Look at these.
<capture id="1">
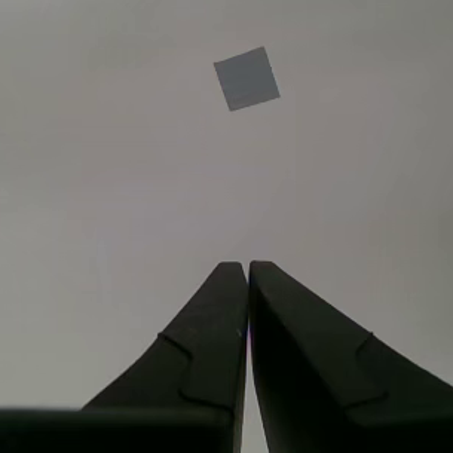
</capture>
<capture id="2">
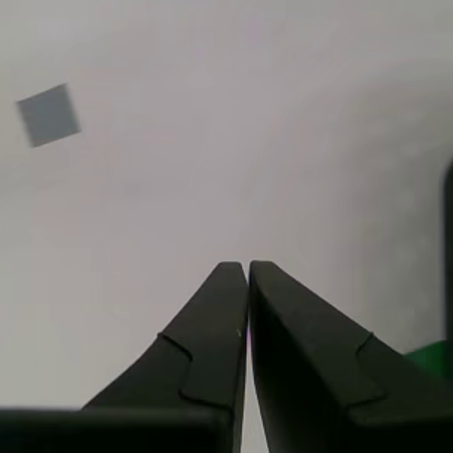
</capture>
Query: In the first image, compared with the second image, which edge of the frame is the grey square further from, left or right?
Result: left
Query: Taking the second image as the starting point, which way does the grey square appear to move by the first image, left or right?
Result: right
